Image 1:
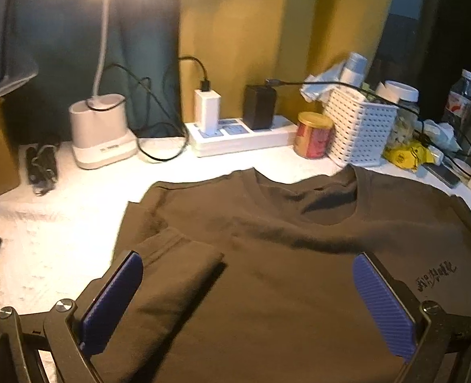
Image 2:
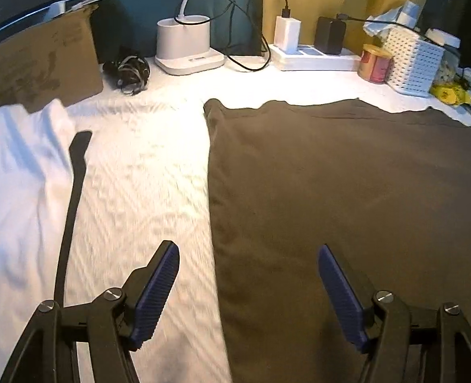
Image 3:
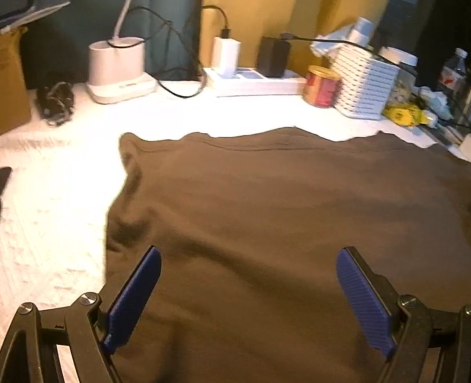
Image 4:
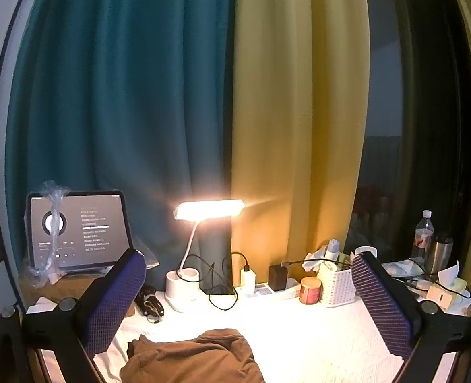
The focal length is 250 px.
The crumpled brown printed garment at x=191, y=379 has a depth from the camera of 32.7 centimeters.
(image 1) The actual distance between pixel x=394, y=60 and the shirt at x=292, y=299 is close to 84.0 centimeters.
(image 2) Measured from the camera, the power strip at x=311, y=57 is 35.8 centimeters away.
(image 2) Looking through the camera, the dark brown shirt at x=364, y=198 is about 19.8 centimeters away.
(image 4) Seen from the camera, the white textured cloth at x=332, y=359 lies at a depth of 39.2 centimeters.
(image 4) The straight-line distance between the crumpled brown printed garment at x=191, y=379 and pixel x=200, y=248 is 35.0 centimeters.
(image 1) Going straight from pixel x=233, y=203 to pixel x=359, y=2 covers 35.6 centimeters.
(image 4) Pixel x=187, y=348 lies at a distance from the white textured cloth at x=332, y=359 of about 29.1 centimeters.
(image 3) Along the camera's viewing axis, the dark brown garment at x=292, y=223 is 19.9 centimeters out.
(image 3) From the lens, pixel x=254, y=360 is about 11.6 centimeters away.
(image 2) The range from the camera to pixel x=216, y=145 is 22.2 centimeters.
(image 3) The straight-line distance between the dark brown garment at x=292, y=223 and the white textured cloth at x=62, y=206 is 19.5 centimeters.
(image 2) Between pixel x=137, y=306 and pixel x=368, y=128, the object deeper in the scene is pixel x=368, y=128.
